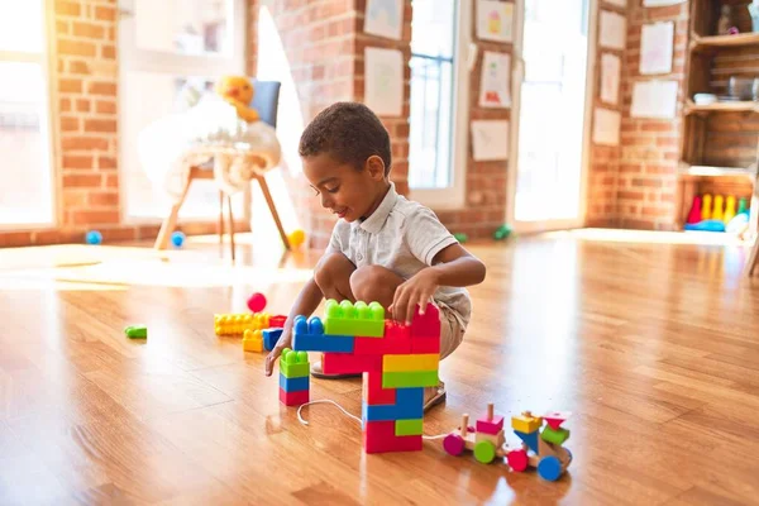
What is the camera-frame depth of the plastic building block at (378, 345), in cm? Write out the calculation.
Edge pixels: (354, 341), (410, 340)
Real size across the line of sight ≈ 8.3 cm
Size in the image = √((410 - 354)² + (341 - 340)²) = 56 px
Focal length ≈ 710 px
Depth = focal length × real size / size in the image = 710 × 8.3 / 56 = 105.2 cm
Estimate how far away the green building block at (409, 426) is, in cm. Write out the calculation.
Edge pixels: (394, 427), (423, 427)
Real size across the line of sight ≈ 4.4 cm
Size in the image = 423 - 394 = 29 px
Depth = focal length × real size / size in the image = 710 × 4.4 / 29 = 107.7 cm
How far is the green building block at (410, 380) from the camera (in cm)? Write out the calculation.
Edge pixels: (381, 381), (438, 378)
Real size across the line of sight ≈ 8.6 cm
Size in the image = √((438 - 381)² + (381 - 378)²) = 57 px
Depth = focal length × real size / size in the image = 710 × 8.6 / 57 = 107.1 cm
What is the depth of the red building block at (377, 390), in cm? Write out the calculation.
Edge pixels: (377, 371), (377, 404)
Real size across the line of sight ≈ 5.1 cm
Size in the image = 404 - 371 = 33 px
Depth = focal length × real size / size in the image = 710 × 5.1 / 33 = 109.7 cm
